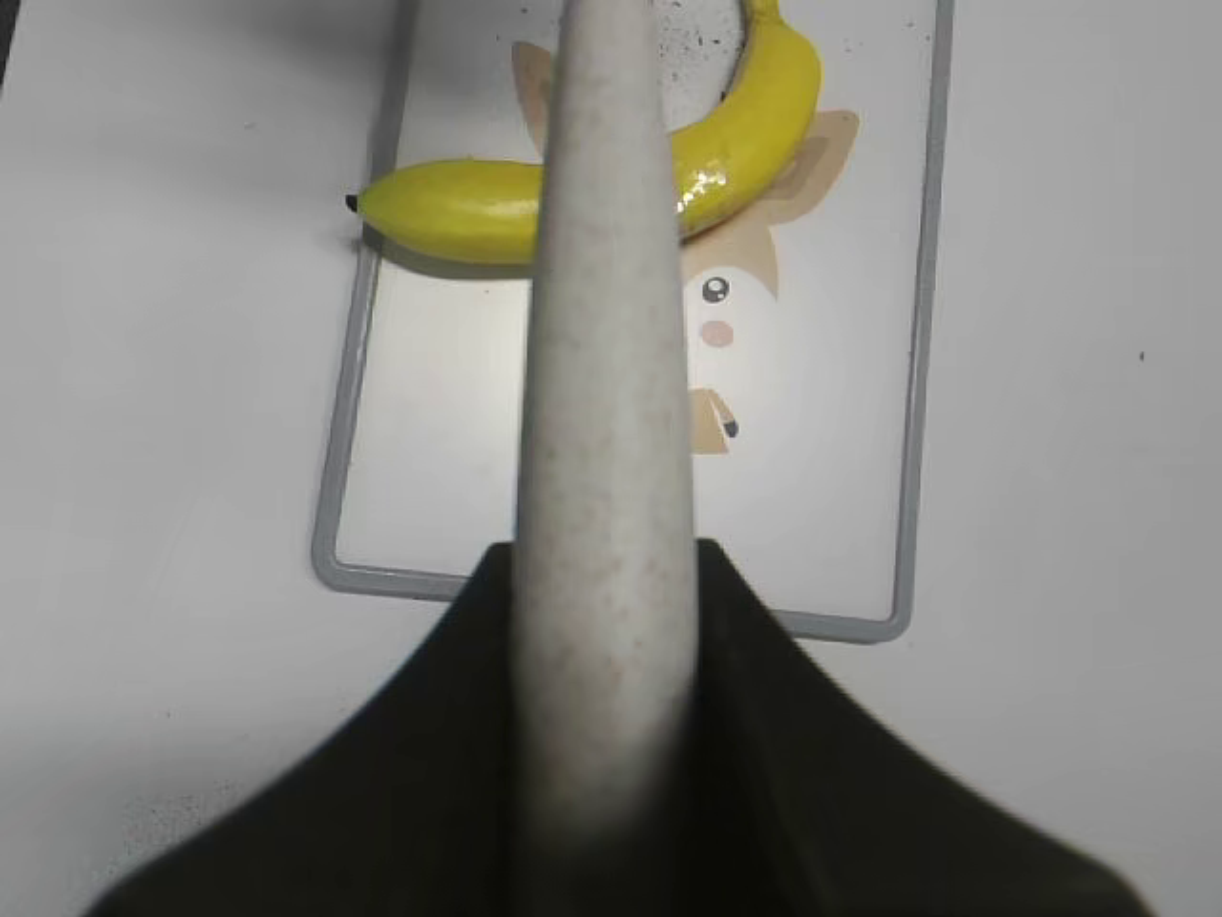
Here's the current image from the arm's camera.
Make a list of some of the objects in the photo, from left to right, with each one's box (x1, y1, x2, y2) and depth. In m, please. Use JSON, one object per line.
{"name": "white tray", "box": [313, 0, 953, 642], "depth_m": 0.360}
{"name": "yellow banana", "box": [348, 0, 821, 264], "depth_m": 0.311}

